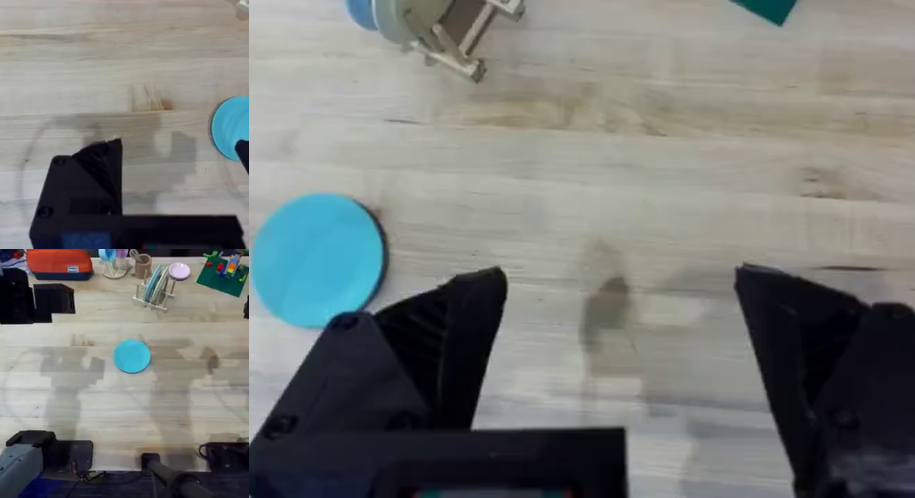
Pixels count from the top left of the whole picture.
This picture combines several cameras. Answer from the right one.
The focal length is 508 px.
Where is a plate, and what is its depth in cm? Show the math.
Position in the image: (317, 258)
Opposite edges: (255, 288), (381, 227)
Size in the image = √((381 − 255)² + (288 − 227)²) = 140 px
True size ≈ 12.0 cm
Distance from the camera = focal length × true size / size in the image = 508 × 12.0 / 140 = 43.5 cm
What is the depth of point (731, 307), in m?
0.420
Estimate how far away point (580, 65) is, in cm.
45.2
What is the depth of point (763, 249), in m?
0.425
